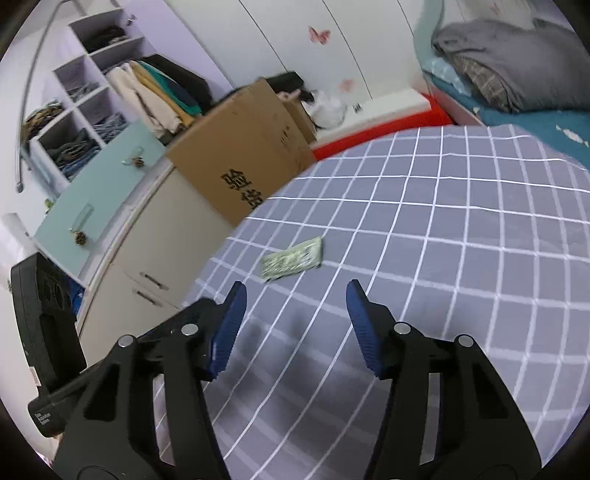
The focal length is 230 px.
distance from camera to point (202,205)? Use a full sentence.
Relative to the camera, point (202,205) sits at a depth of 99.3 cm.
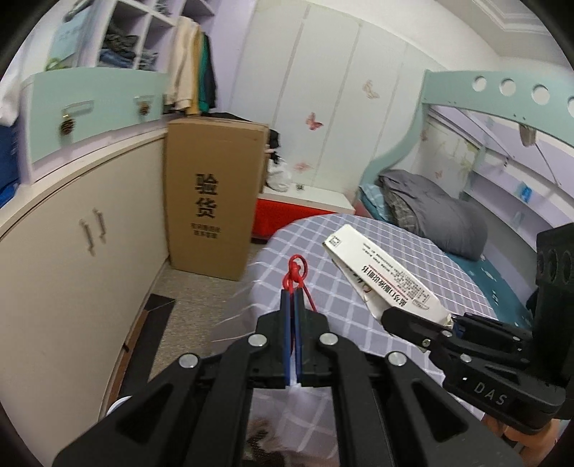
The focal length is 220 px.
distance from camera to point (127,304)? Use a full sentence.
Relative to the camera, point (127,304) sits at a depth of 71.4 cm.
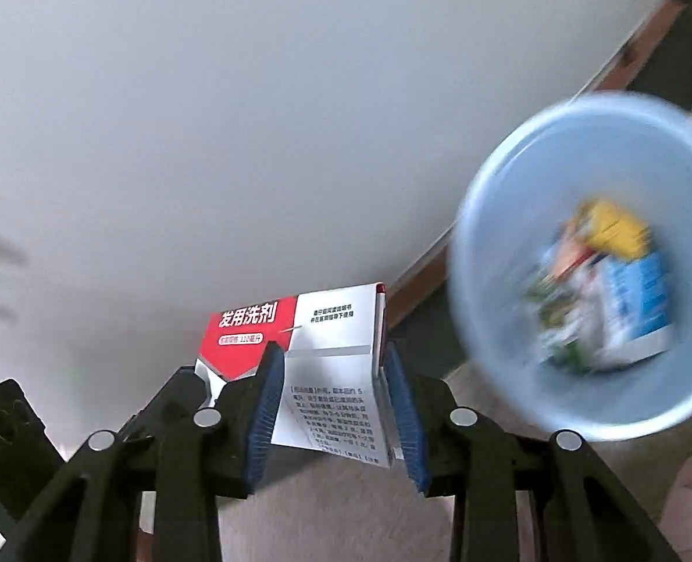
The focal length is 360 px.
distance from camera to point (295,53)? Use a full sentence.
Relative to the camera, point (295,53) sits at a depth of 18.2 cm.
